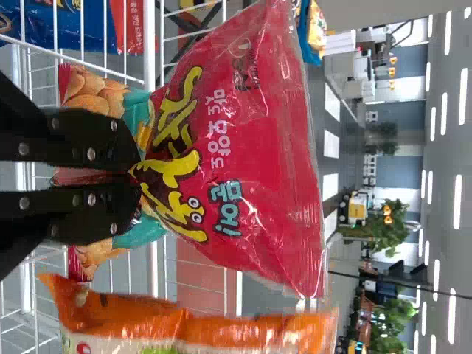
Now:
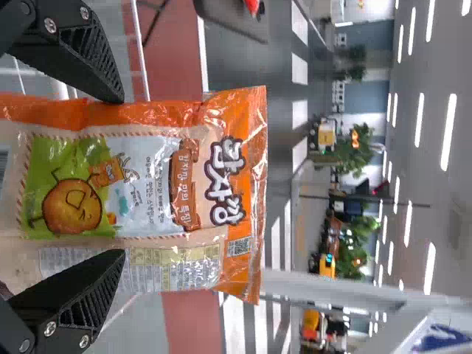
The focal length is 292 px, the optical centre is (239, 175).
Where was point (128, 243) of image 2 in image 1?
out of view
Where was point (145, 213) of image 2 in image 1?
out of view
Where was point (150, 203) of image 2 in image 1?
out of view
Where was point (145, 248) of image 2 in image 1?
out of view
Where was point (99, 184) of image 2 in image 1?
out of view
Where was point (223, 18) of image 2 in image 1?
hidden
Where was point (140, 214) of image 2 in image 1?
out of view
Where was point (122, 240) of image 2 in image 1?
out of view
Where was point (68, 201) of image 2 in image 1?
out of view
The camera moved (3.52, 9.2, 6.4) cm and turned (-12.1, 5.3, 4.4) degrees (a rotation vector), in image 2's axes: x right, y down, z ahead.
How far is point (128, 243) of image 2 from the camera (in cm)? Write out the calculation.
Match in image 1: out of view, so can't triangulate
Estimated depth ≈ 16.3 cm
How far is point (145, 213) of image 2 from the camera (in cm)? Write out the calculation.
Match in image 1: out of view, so can't triangulate
Estimated depth ≈ 16.1 cm
